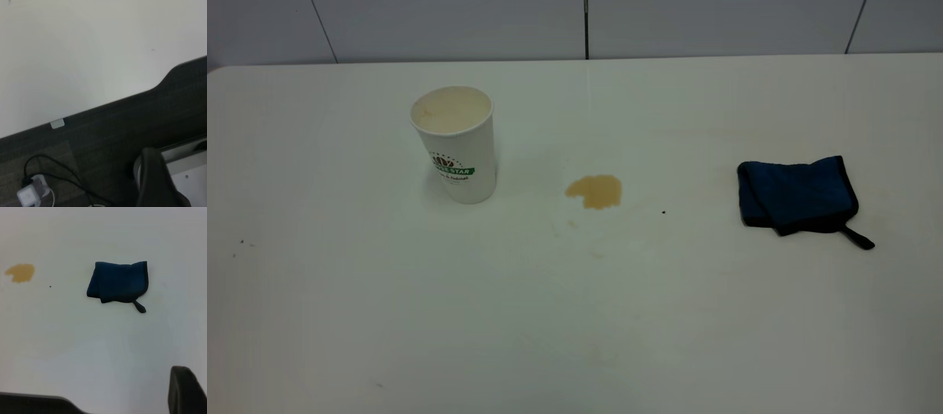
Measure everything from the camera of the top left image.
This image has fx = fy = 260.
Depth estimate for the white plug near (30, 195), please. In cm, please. About 102.9 cm from the camera.
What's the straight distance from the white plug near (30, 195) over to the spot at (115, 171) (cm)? It comes to 41.6 cm.
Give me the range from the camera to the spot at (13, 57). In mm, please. Maybe 452 mm.
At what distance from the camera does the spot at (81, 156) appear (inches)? About 49.6 in.
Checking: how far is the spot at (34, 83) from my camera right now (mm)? That's 451 mm.
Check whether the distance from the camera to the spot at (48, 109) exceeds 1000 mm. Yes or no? No
